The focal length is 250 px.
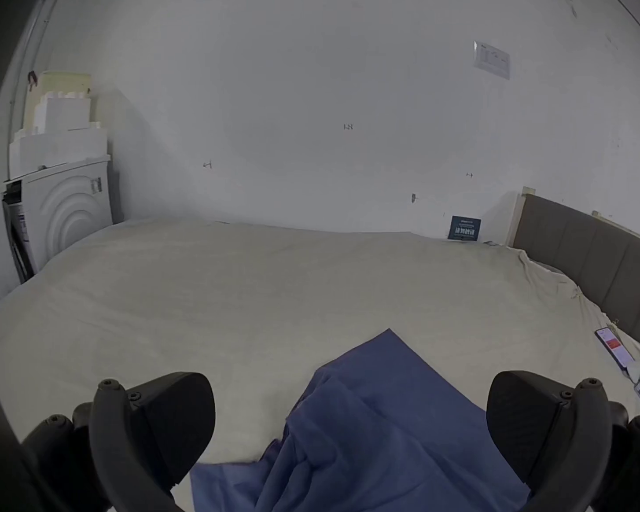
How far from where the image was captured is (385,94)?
2.993ft

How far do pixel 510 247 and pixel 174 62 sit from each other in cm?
199.0

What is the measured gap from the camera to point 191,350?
40.2 cm

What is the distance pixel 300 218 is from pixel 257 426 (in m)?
0.956

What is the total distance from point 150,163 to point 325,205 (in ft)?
3.182

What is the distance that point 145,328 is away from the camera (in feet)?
1.407

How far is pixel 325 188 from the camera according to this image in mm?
1095

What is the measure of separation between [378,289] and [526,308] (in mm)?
447

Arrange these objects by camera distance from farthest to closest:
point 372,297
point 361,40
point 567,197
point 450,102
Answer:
point 567,197
point 450,102
point 361,40
point 372,297

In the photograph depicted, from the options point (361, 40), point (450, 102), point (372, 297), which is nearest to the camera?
point (372, 297)

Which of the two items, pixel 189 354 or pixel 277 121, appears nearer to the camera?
pixel 189 354

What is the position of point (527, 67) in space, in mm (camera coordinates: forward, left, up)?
(730, -1050, 1006)

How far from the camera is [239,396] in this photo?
0.331 m

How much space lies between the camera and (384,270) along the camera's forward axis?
2.448ft

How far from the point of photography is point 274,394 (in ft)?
1.128

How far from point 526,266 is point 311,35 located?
1.356 meters

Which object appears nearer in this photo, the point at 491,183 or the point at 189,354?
the point at 189,354

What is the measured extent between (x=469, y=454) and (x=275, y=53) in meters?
1.399

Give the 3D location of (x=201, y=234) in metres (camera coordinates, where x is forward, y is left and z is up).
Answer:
(0.923, 0.469, 0.082)

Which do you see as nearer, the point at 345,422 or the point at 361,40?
the point at 345,422

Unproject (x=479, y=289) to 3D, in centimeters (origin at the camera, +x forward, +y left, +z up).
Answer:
(64.6, -47.7, -10.4)

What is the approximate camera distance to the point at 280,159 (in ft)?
3.463

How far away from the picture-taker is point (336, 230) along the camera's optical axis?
3.831ft
